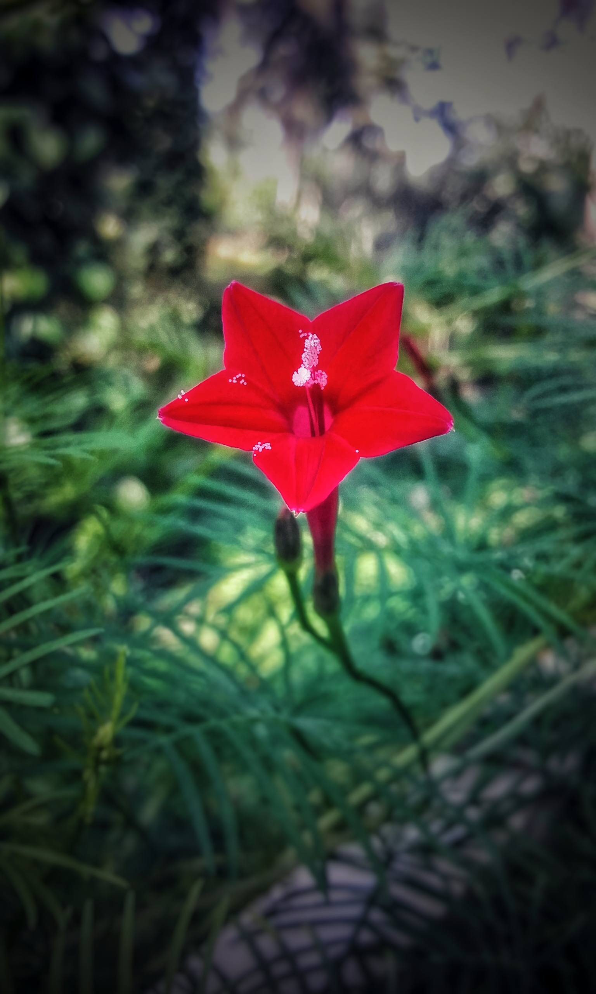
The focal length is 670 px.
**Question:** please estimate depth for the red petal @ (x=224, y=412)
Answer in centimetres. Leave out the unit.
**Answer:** 4.6

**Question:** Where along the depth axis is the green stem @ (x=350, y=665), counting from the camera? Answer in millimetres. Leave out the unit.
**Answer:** 57

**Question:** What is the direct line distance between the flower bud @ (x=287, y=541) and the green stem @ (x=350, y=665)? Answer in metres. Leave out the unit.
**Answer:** 0.013

